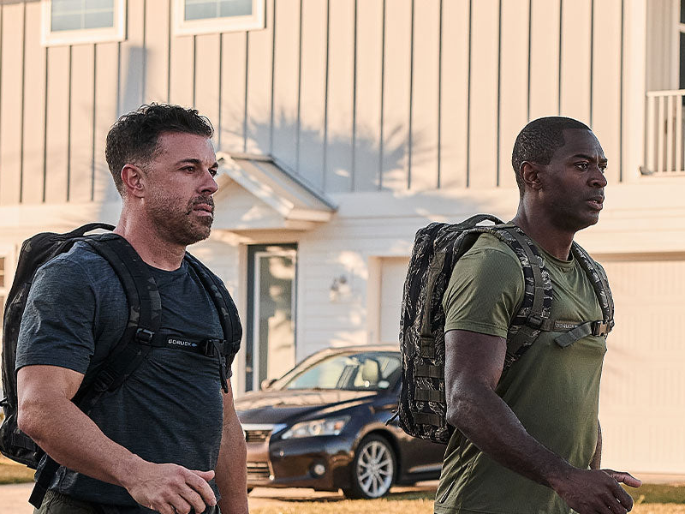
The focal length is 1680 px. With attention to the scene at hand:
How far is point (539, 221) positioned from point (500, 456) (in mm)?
792

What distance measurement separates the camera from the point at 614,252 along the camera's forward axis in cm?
1835

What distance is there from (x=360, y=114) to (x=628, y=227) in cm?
343

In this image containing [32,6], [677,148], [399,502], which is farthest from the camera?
[32,6]

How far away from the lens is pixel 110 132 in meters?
4.43

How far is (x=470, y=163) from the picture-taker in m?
19.0

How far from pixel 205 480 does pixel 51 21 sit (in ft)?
60.4

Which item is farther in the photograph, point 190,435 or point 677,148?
point 677,148

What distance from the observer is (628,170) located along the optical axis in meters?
18.3

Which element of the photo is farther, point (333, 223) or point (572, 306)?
point (333, 223)

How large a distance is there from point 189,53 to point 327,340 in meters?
3.97

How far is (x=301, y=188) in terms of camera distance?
1951cm

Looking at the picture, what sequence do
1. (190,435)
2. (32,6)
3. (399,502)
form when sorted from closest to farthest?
(190,435)
(399,502)
(32,6)

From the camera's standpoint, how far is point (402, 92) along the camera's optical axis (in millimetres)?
19280

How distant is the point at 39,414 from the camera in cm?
387

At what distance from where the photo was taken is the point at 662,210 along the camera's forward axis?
18046mm

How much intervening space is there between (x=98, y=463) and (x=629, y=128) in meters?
15.0

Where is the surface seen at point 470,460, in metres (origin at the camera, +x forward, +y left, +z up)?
(4.42, -0.34, -0.53)

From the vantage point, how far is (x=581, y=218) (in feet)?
15.1

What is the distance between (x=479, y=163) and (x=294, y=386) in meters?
4.19

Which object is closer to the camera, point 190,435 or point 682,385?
point 190,435

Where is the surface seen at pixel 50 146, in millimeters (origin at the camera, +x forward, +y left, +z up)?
(21439, 3726, 1406)

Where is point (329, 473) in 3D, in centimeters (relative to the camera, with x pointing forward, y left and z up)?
(1440, 11, -185)
